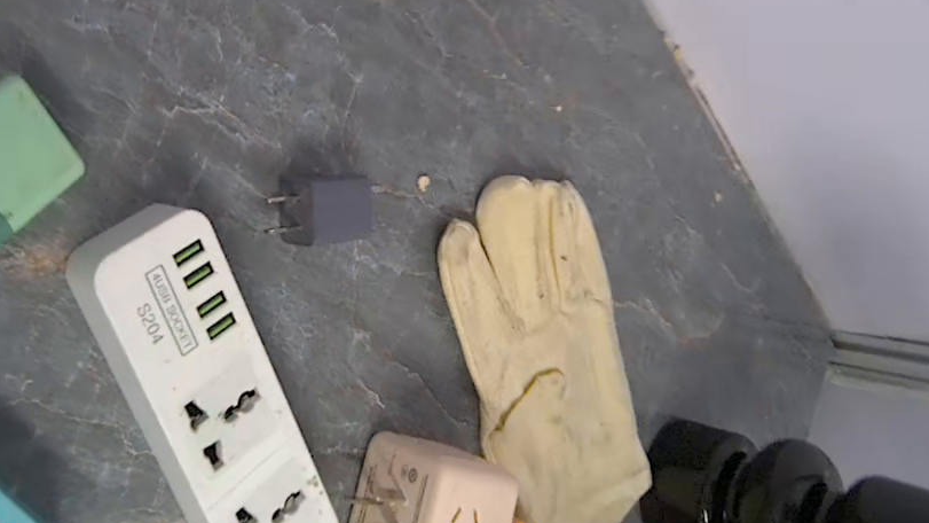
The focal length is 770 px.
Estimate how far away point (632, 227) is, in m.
0.552
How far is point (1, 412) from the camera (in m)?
0.284
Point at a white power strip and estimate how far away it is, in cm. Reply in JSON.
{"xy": [206, 397], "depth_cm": 30.1}
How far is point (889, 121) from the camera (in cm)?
56.8
